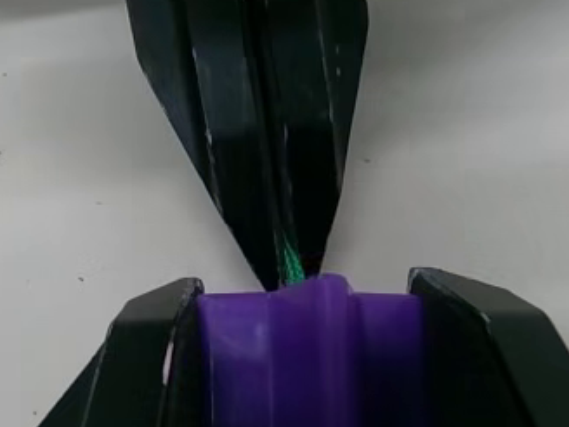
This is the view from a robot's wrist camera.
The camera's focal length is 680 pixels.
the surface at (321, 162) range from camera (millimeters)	99
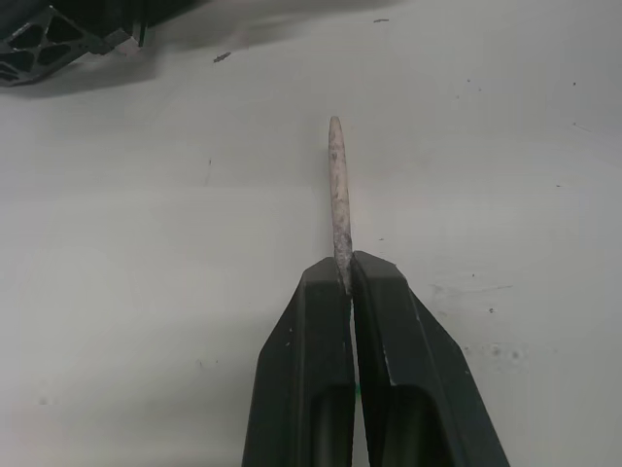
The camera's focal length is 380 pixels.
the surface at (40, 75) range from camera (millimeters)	139
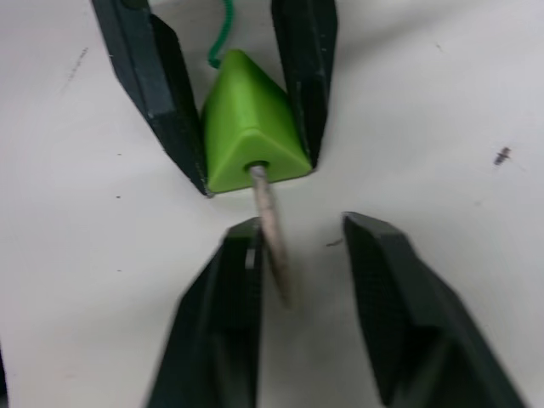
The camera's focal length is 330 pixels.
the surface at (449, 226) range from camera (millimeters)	99
